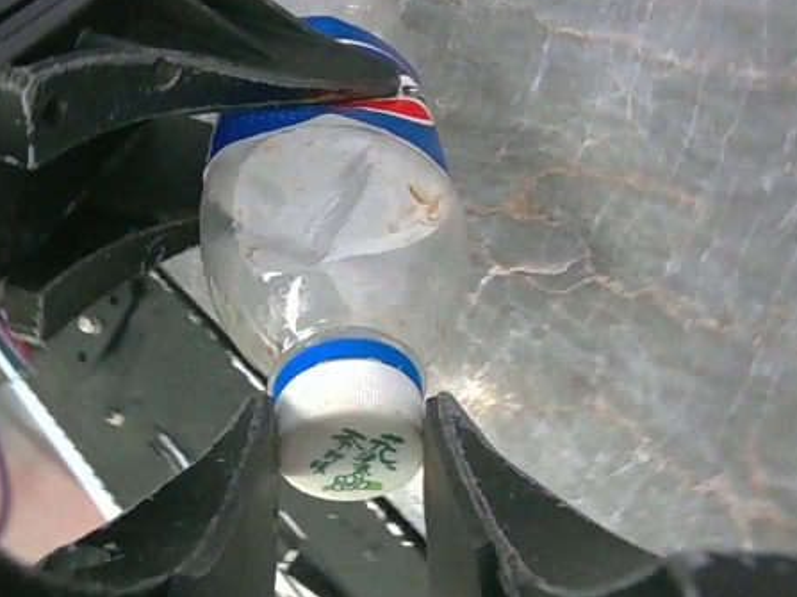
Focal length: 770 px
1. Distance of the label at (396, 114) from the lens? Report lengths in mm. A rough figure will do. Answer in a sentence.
Looking through the camera, the label at (396, 114) is about 220 mm away.
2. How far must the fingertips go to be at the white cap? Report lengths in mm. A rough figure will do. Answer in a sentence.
Measured from the fingertips, the white cap is 10 mm away.
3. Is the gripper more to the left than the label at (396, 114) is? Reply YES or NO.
YES
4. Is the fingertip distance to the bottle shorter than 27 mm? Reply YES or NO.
NO
